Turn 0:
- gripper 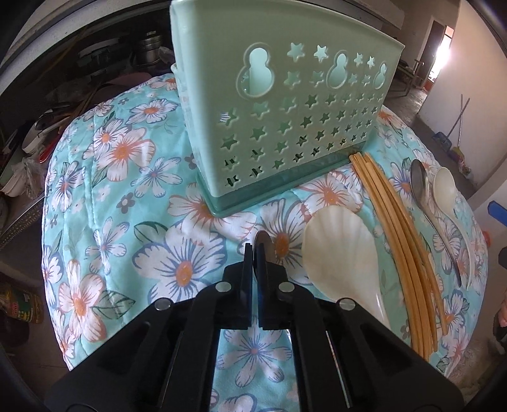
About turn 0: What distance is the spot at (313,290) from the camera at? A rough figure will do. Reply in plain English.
Maybe 13 cm.
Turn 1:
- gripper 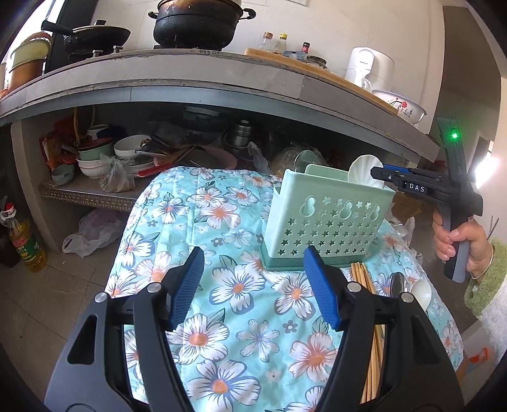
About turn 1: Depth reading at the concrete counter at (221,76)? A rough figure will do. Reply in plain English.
Roughly 31 cm.
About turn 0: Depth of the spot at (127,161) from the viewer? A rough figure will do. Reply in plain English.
16 cm from the camera.
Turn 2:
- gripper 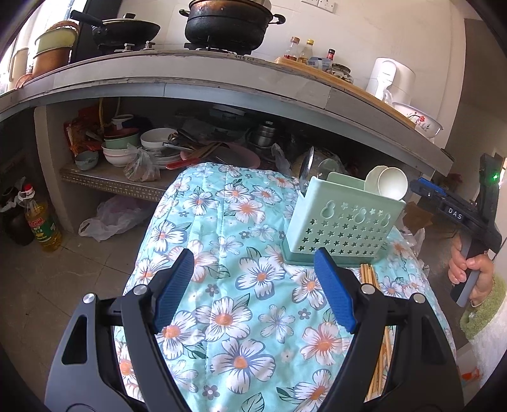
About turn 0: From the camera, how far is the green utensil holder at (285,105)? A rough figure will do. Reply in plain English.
The camera is 11 cm from the green utensil holder at (285,105).
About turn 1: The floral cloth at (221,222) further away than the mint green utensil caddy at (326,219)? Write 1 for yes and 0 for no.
1
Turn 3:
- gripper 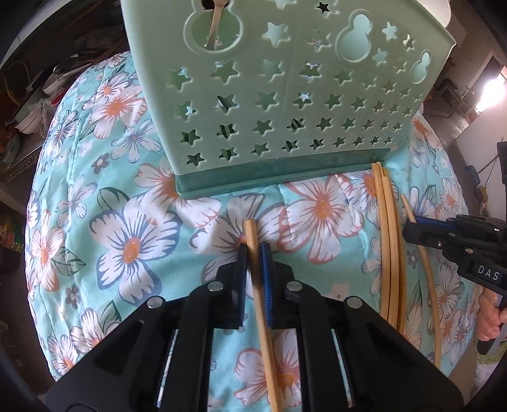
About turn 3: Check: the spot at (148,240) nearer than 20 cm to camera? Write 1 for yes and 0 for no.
1
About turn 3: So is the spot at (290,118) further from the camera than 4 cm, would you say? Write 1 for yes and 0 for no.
1
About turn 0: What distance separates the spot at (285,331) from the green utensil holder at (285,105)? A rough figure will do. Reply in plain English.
I'd say 15 cm.
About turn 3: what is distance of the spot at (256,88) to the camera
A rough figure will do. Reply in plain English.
7 cm, roughly.
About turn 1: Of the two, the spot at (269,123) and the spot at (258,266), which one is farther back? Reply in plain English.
Farther: the spot at (269,123)
